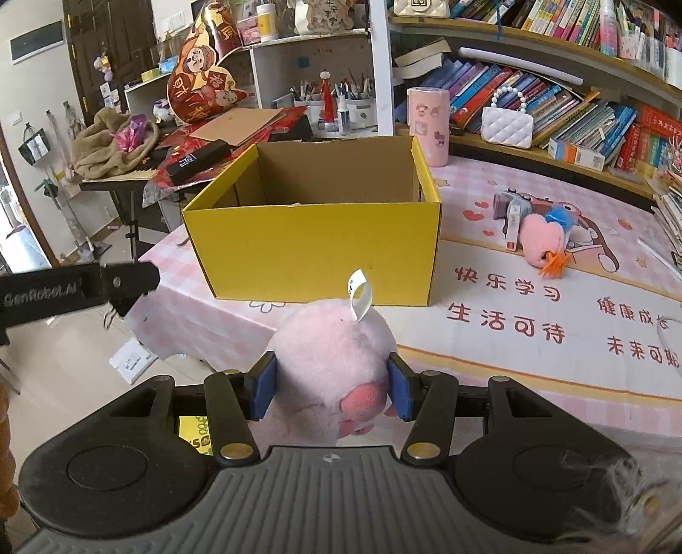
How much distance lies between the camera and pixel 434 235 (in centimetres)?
26.3

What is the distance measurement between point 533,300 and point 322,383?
309 millimetres

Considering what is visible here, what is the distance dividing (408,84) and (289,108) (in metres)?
0.342

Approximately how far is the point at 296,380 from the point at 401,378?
40 millimetres

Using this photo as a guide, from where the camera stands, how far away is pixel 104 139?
90.6 centimetres

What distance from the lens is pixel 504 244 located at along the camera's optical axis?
0.395 m

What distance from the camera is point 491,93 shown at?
587mm

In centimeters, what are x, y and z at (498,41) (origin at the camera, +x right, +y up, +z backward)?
(40.4, 58.0, -51.6)

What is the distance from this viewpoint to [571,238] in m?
0.395

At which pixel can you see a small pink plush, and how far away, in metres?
(539, 239), 0.328 metres

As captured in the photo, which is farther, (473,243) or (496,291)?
(473,243)

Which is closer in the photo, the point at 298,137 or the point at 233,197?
the point at 233,197

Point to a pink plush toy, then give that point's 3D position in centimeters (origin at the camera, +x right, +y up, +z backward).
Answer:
(337,371), at (0.3, -3.3, -11.5)

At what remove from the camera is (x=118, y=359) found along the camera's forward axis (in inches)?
48.15

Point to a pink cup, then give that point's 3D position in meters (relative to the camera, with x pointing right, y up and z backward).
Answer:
(426, 126), at (0.194, 0.313, -0.560)

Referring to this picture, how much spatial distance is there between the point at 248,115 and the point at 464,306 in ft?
2.652

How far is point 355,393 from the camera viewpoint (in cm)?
11.2

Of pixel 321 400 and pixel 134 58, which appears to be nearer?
pixel 321 400

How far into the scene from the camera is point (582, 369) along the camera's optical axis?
0.234 m

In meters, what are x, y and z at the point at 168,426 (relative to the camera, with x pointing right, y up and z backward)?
(-0.038, -0.034, -0.063)
